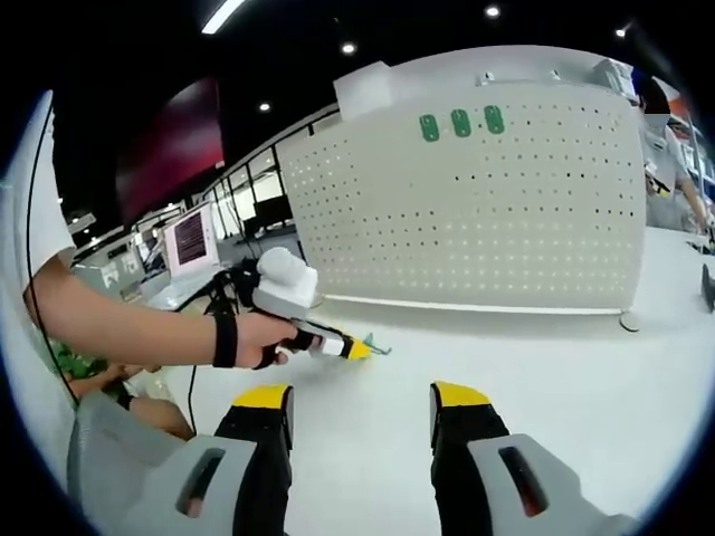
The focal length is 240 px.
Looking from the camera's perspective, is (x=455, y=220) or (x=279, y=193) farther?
(x=279, y=193)

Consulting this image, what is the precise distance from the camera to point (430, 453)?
0.585 ft

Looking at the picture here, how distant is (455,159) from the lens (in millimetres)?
303

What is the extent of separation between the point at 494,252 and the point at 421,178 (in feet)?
0.547

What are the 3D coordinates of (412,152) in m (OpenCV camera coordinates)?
(0.082, -0.197, 0.332)

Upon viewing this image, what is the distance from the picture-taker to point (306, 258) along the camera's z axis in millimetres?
566

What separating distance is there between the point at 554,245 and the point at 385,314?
1.093 feet

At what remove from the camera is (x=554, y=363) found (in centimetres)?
21.9

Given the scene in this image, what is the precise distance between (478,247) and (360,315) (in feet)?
0.861

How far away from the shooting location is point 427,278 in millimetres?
419

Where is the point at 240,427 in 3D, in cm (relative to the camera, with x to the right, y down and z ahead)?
(-4.3, 5.4, 6.3)

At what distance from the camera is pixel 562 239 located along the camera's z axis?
0.259m

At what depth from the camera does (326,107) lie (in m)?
3.162

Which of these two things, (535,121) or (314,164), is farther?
(314,164)

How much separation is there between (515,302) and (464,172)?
23.2 centimetres

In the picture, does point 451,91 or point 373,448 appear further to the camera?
point 451,91

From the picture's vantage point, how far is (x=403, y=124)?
0.316 metres
